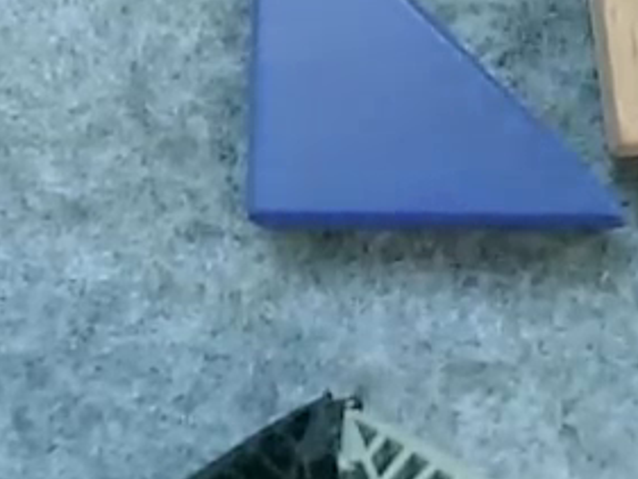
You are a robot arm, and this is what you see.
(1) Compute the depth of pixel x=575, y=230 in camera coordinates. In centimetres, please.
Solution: 13.2
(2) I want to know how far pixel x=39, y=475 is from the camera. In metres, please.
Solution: 0.137
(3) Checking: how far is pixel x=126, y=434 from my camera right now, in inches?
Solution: 5.4
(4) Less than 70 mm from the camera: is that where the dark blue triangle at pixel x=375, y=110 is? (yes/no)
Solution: No.
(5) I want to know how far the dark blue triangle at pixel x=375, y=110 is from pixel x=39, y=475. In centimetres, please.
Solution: 6.5
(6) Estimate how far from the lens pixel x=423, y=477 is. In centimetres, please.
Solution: 10.8
